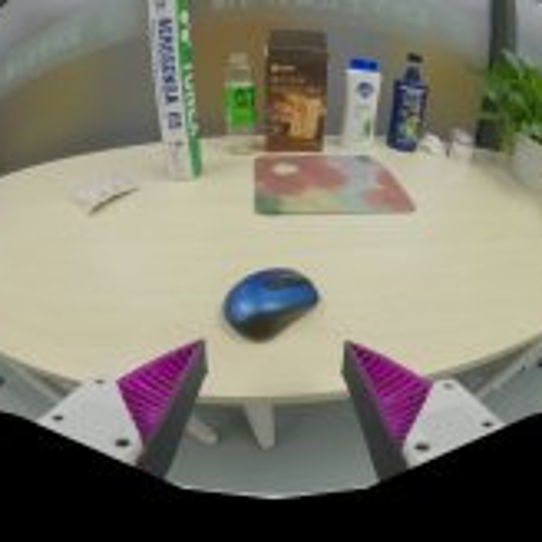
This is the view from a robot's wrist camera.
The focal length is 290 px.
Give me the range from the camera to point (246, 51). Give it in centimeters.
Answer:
56.5cm
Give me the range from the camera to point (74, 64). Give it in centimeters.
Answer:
51.0cm
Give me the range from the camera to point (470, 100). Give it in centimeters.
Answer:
62.5cm
